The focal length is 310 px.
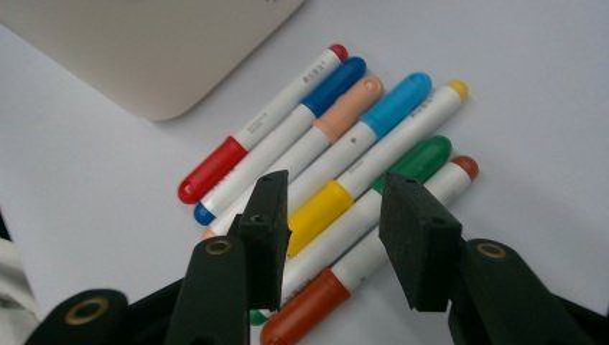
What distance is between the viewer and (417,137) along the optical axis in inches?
6.46

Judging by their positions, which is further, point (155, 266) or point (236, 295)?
point (155, 266)

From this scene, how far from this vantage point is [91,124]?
0.228m

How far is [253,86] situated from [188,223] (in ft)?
0.320

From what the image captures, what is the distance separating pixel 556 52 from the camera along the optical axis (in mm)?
176

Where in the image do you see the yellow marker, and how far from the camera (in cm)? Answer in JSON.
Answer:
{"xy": [323, 209], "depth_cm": 15.8}

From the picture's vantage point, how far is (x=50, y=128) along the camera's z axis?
0.770ft

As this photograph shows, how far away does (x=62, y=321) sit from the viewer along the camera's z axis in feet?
0.172

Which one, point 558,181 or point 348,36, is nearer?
point 558,181

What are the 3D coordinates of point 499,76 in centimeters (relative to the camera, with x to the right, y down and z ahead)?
(11.2, -5.6, 17.8)

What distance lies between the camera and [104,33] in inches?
5.51

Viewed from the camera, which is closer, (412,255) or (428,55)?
(412,255)

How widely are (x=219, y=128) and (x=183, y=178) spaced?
0.039 metres

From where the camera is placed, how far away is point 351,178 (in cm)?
16.0

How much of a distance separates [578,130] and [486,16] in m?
0.087

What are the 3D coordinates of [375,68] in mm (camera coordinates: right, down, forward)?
(45, -66, 196)

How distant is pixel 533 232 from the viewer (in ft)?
0.481

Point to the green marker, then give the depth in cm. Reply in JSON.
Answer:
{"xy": [422, 155], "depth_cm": 15.7}

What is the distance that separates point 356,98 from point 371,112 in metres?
0.012
